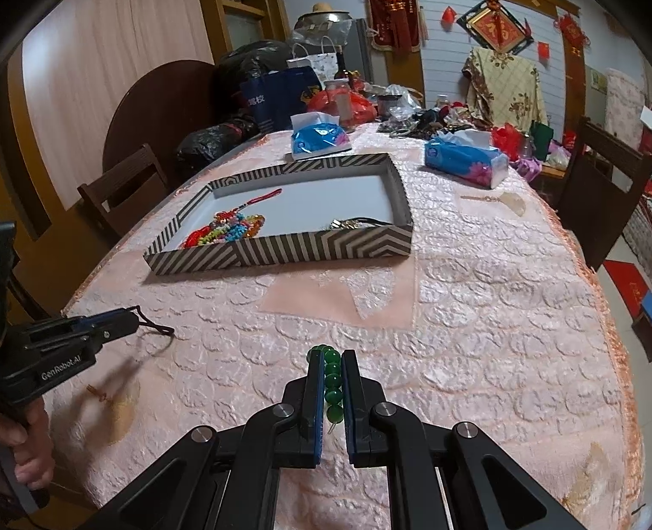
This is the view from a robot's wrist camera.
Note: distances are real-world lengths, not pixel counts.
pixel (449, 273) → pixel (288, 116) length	94.6 centimetres.
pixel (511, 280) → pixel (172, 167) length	127.8 centimetres.
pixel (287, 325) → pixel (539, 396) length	21.5 centimetres.
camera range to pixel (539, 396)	12.5 centimetres.
